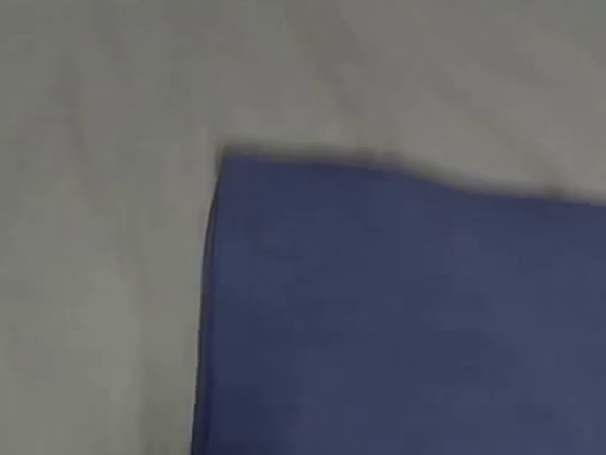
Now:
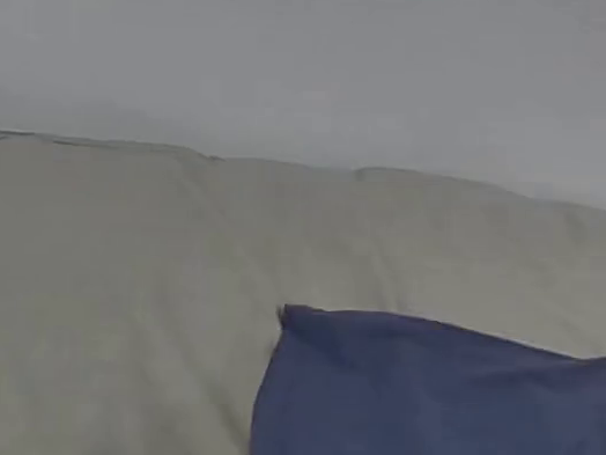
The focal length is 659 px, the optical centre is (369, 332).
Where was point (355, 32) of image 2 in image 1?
out of view
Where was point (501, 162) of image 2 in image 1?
out of view
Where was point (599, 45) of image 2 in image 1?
out of view
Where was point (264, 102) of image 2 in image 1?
out of view
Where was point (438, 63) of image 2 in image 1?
out of view
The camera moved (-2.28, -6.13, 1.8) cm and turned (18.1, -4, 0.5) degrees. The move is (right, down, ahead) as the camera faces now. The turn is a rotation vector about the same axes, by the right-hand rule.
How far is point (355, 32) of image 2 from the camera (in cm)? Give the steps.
Same point in image 1: out of view, so can't triangulate
Depth ≈ 98.8 cm
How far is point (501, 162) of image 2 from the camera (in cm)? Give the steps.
Same point in image 1: out of view, so can't triangulate
Depth ≈ 109.5 cm
